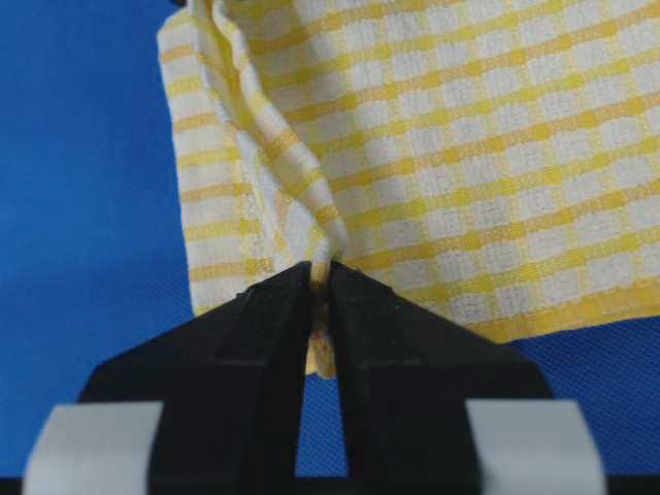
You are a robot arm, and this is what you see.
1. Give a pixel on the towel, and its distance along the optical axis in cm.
[496, 134], 20.0 cm
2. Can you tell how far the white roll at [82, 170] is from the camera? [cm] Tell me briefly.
I can't see the white roll here.
